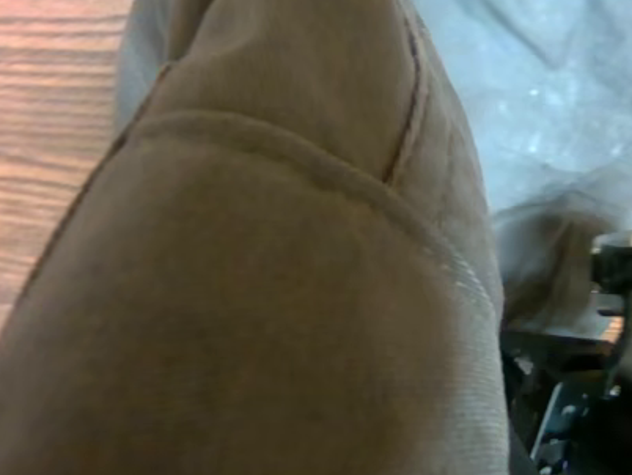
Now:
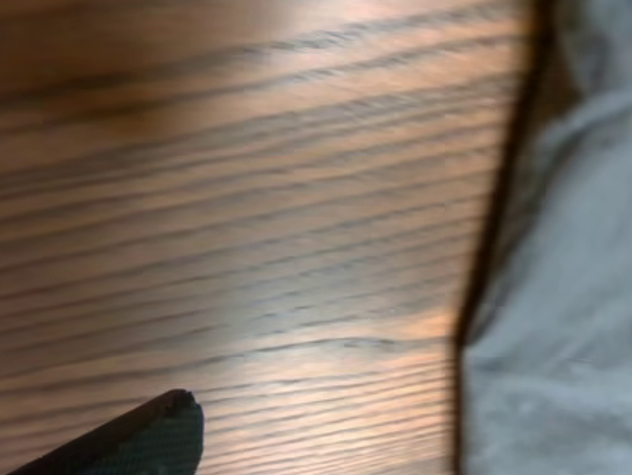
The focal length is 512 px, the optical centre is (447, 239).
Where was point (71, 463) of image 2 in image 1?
on the gripper
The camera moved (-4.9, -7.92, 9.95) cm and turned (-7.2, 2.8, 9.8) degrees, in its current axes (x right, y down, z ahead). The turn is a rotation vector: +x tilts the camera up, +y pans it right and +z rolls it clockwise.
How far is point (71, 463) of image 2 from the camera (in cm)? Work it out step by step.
In image 1: it moves with the camera, so can't triangulate
Depth by eye ≈ 6.4 cm
